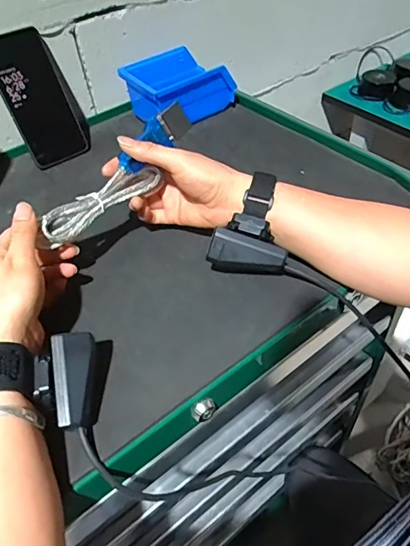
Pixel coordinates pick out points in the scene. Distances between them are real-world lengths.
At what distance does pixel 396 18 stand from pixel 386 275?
1.046 metres

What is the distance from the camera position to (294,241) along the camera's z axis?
1.314 ft

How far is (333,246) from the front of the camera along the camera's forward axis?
384 mm

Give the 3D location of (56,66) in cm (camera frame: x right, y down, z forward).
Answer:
(-20.8, -29.1, 60.6)

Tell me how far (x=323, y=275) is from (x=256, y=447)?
0.279 metres

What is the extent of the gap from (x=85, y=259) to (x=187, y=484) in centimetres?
25.9

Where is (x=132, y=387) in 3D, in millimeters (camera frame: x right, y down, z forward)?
(-59, 94, 352)

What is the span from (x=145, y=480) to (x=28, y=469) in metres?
0.121

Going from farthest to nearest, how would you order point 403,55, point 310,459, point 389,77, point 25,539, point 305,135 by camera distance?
point 403,55
point 389,77
point 310,459
point 305,135
point 25,539

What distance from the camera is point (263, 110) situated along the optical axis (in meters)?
0.637

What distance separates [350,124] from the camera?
99.1 centimetres

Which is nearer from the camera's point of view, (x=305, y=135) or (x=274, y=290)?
(x=274, y=290)

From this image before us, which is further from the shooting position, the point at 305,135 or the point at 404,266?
the point at 305,135

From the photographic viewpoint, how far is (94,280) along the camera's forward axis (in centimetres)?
43.8

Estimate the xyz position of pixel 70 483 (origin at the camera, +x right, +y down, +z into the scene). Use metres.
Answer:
(-0.095, 0.148, 0.304)

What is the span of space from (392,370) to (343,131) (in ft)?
2.185

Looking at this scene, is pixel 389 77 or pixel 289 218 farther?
pixel 389 77

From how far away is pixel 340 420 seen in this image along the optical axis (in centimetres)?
81.6

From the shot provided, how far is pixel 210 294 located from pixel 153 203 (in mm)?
122

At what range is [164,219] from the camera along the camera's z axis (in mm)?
466

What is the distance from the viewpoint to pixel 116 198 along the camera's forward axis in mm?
420

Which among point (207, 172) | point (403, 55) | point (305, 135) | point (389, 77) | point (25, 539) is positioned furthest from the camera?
point (403, 55)

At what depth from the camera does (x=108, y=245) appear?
0.484 m
